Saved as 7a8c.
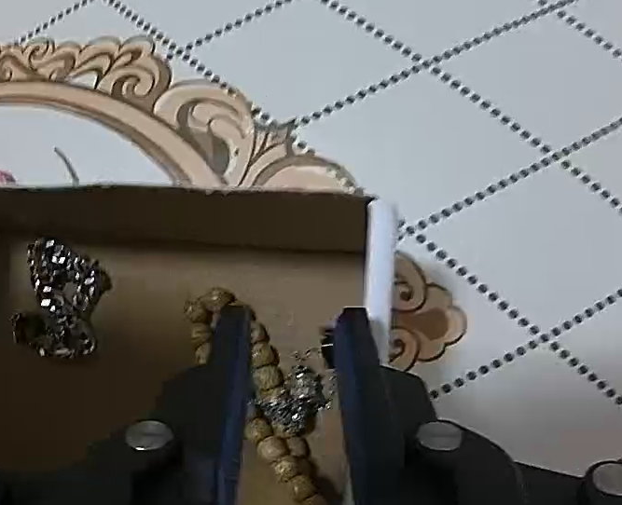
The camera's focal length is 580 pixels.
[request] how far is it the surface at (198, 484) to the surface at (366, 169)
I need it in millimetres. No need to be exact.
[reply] About 157 millimetres.
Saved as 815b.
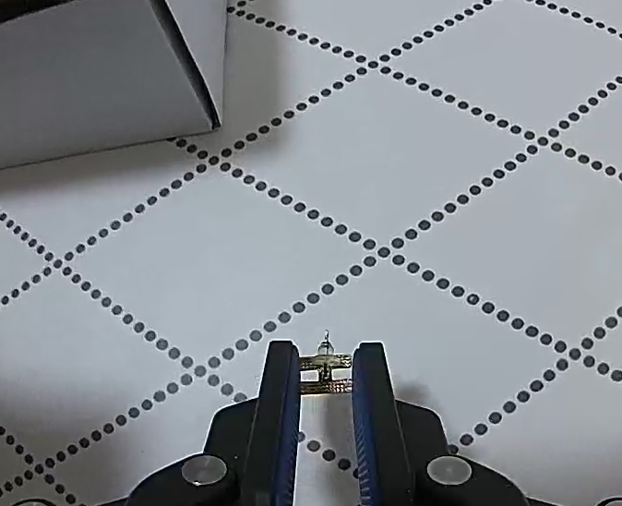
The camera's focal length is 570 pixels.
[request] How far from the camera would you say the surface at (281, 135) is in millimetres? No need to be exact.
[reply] About 183 millimetres.
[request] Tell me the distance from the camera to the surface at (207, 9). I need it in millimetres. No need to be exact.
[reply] About 171 millimetres.
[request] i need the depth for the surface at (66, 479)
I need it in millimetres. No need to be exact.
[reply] About 154 millimetres.
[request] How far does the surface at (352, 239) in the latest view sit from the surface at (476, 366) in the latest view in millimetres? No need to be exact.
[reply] About 52 millimetres.
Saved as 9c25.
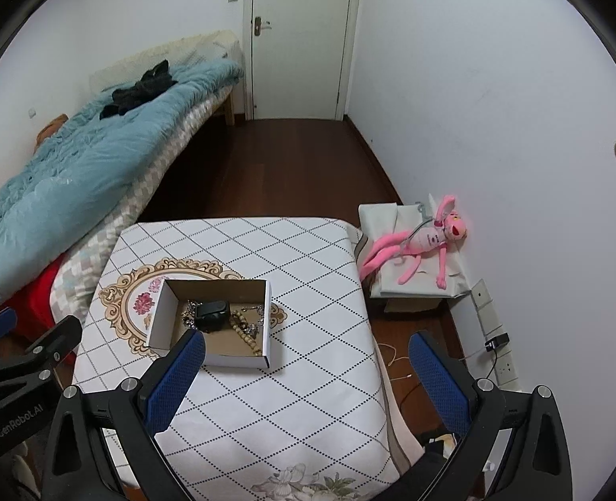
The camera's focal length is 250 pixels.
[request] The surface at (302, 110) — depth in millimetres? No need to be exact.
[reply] About 2074 millimetres.
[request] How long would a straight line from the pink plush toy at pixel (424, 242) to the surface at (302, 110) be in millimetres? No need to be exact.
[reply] About 1878 millimetres.
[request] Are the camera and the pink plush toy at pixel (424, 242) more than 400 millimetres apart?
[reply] Yes.
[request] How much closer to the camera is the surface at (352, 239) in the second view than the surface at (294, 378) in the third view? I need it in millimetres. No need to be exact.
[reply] 170 millimetres.
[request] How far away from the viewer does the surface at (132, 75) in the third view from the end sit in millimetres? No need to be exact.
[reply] About 240 millimetres.
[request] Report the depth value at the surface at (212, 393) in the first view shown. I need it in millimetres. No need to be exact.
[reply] About 95 millimetres.
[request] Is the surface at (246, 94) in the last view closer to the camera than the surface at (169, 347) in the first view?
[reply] No.
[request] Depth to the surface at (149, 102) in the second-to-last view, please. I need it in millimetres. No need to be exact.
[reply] About 168 millimetres.
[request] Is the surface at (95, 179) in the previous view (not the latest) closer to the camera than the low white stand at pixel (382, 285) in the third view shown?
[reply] Yes.
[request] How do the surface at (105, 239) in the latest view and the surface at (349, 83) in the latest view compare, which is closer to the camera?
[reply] The surface at (105, 239) in the latest view.
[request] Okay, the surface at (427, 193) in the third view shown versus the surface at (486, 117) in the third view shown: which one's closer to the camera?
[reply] The surface at (486, 117) in the third view shown.
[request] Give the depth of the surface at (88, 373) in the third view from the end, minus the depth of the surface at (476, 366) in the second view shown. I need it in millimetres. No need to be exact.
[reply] 67 millimetres.
